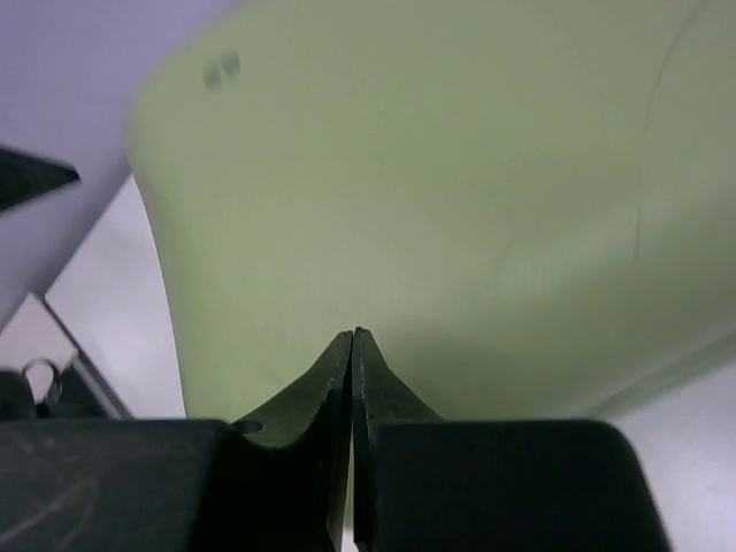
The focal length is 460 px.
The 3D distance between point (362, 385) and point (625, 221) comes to 17.2 cm.
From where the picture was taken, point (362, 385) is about 9.4 cm away.
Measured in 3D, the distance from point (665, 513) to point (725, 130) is 25.2 cm.
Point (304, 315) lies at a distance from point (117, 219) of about 56.1 cm.
